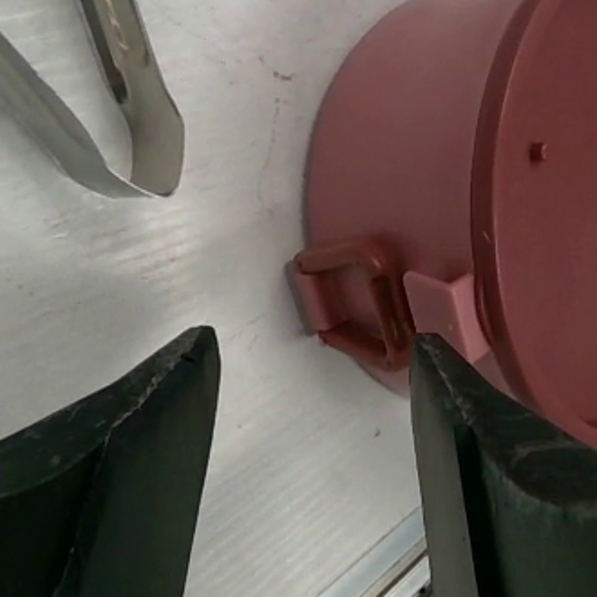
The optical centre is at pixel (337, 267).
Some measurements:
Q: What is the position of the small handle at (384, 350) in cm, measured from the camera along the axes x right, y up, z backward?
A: (1.3, -2.3, -19.5)
